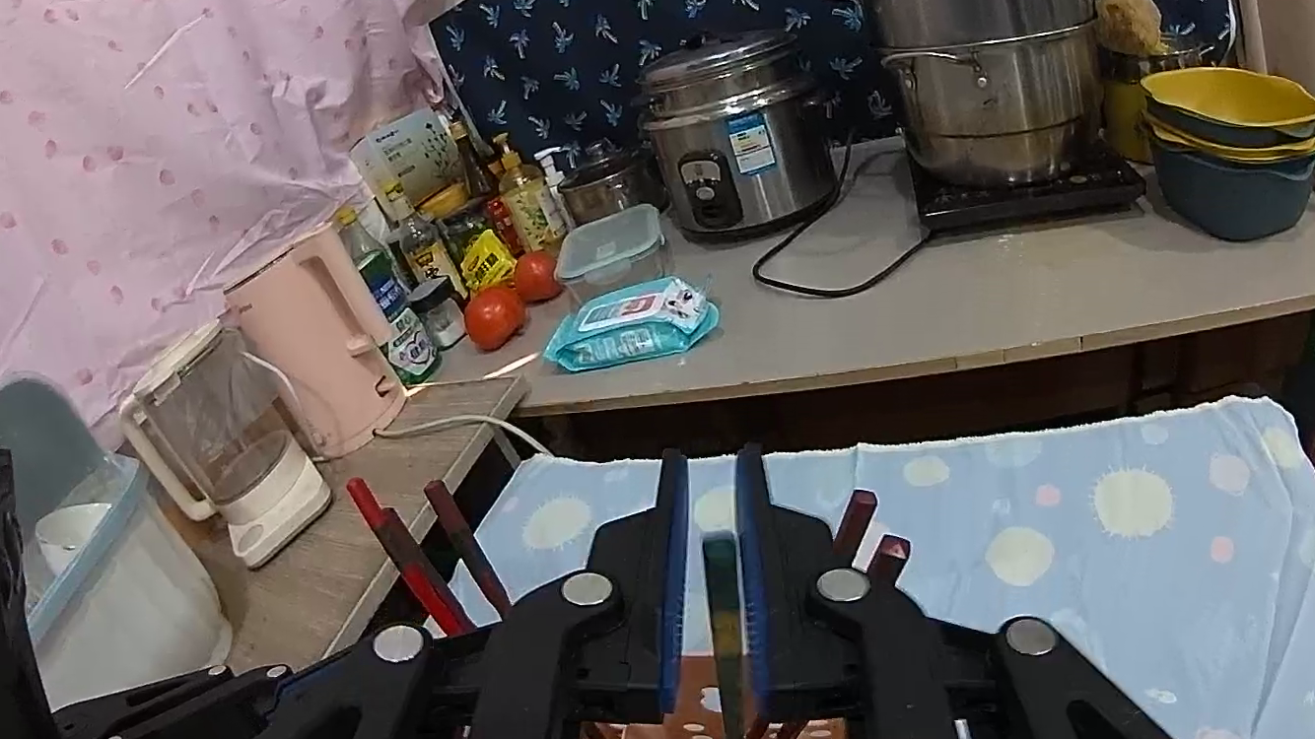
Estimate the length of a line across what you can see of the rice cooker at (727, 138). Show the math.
True size ≈ 24.4 cm
Opposite edges: (658, 164), (825, 102)
Size in pixels = √((825 - 658)² + (164 - 102)²) = 178 px
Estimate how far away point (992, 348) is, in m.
0.48
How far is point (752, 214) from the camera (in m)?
0.80
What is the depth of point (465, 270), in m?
0.95
